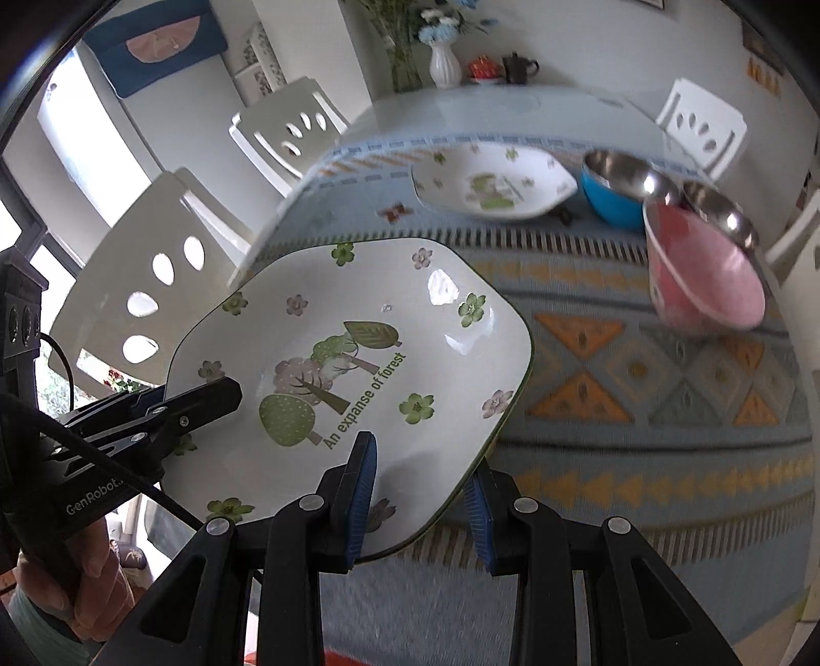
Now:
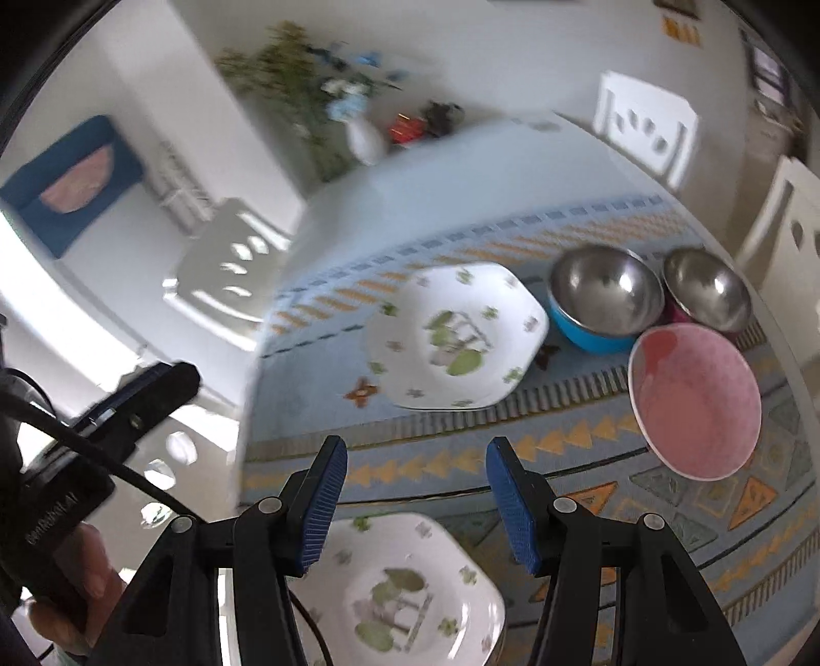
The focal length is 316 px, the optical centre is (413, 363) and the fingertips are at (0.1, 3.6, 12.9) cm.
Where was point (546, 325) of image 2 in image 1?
[574, 189]
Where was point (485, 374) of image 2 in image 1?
[513, 211]
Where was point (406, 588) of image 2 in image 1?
[367, 345]
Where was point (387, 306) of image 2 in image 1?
[438, 156]
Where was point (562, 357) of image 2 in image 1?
[584, 223]
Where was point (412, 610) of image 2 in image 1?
[365, 373]
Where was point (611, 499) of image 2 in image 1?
[618, 339]
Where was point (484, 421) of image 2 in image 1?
[505, 243]
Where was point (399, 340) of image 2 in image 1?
[442, 181]
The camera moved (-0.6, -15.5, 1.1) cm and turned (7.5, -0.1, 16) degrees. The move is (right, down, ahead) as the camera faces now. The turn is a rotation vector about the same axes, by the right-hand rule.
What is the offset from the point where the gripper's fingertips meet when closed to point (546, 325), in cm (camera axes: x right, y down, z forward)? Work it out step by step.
Same point in image 1: (574, 189)
Lens distortion: too large to triangulate
Depth: about 28.0 cm
Right of the camera: about 12.6 cm
Down from the camera: about -3.6 cm
Offset = (right, down, depth) - fingertips = (12.6, -3.6, 28.0) - (0.1, 3.6, 12.9) = (12.5, -7.2, 15.1) cm
If I closed now, would that point be between the fingertips? no
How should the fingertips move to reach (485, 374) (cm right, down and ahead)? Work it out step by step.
Same point in image 1: (513, 211)
Lens distortion: too large to triangulate
Depth: about 30.7 cm
Right of the camera = (x - centre x) * depth / focal length = (485 - 413) * 30.7 / 316 = 7.0 cm
Down from the camera = (y - centre y) * depth / focal length = (374 - 363) * 30.7 / 316 = 1.1 cm
Offset = (right, down, depth) - fingertips = (7.0, 1.1, 30.7) - (0.1, 3.6, 12.9) = (6.9, -2.5, 17.8) cm
If I closed now, would that point be between the fingertips? no
